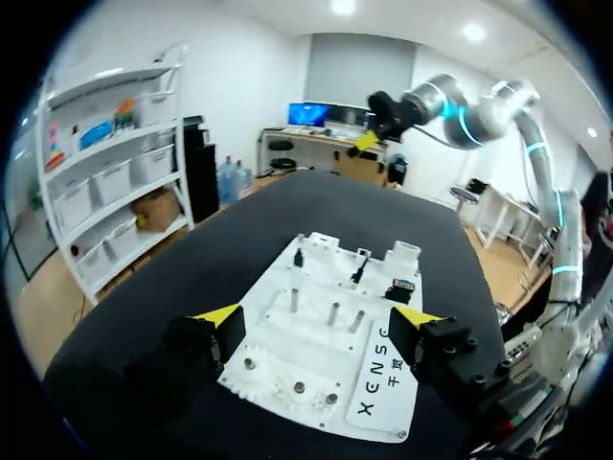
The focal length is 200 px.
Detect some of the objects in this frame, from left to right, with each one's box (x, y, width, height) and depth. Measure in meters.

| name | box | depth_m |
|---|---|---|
| cardboard box | [131, 188, 48, 44] | 1.081 |
| white storage bin | [134, 144, 40, 39] | 0.938 |
| white assembly board | [218, 233, 204, 210] | 0.205 |
| white desk | [258, 128, 129, 45] | 2.673 |
| computer monitor | [288, 103, 41, 24] | 2.662 |
| black connector plug | [294, 248, 10, 19] | 0.302 |
| cardboard box | [334, 150, 53, 37] | 1.606 |
| black stool | [450, 187, 29, 28] | 1.703 |

